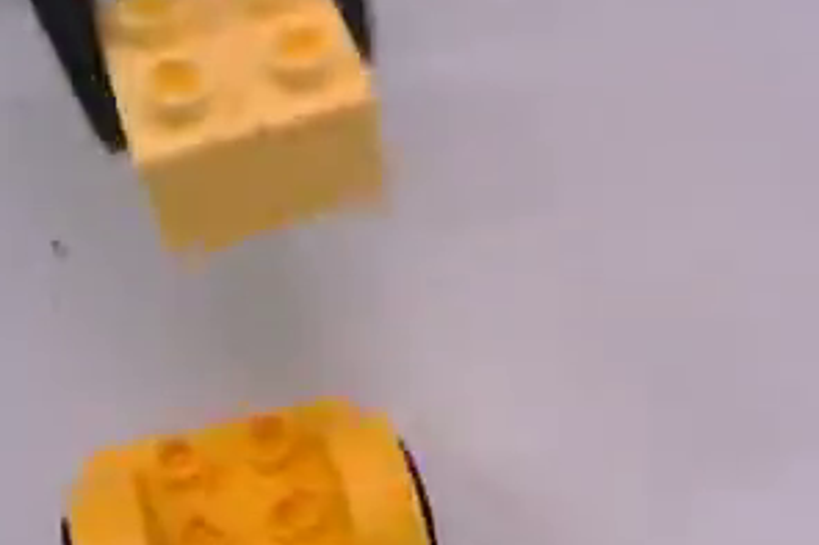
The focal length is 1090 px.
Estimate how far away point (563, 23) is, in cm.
31.2
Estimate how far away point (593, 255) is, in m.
0.26
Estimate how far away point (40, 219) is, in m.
0.26
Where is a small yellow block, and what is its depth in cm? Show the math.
Location: (236, 67)
Endpoints: (127, 134), (363, 64)
Size in pixels = sqrt((363 - 127)^2 + (134 - 64)^2) = 246 px
True size: about 3.1 cm
Distance = focal length * true size / size in pixels = 1090 * 3.1 / 246 = 13.7 cm
